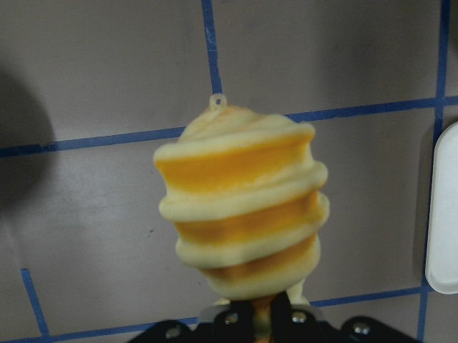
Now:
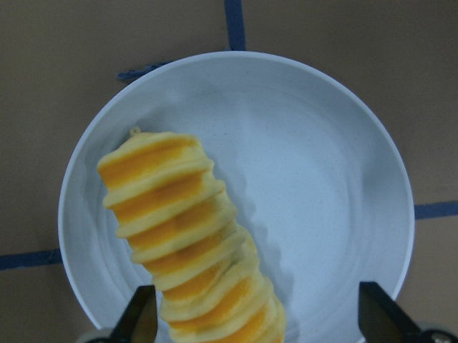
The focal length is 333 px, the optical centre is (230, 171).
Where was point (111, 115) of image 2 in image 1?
out of view
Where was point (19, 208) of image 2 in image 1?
out of view
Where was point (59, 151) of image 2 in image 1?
out of view
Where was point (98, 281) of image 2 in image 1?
out of view
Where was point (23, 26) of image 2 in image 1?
out of view
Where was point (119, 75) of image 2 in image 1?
out of view
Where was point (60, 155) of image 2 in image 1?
out of view
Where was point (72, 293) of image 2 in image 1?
out of view
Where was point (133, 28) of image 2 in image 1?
out of view
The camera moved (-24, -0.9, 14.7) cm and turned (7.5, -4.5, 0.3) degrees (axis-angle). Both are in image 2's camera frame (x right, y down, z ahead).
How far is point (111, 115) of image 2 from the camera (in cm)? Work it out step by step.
In image 1: out of view, so can't triangulate
Estimated depth ~ 17.8 cm
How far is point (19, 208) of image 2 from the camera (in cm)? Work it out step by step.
In image 1: out of view, so can't triangulate
Estimated depth ~ 21.6 cm
